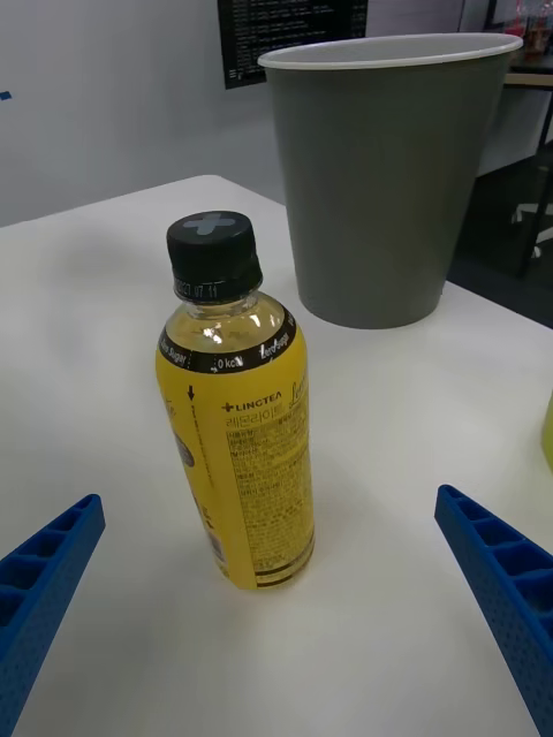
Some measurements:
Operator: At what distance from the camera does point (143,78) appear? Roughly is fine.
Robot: Roughly 59 inches.
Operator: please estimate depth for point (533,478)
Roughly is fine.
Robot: Roughly 12 inches.
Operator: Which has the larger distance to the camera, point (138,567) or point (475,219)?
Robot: Point (475,219).
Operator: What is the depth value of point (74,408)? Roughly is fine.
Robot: Roughly 16 inches.
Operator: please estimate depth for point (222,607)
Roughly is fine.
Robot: Roughly 10 inches.
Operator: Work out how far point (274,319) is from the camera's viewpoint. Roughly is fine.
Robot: Roughly 7 inches.
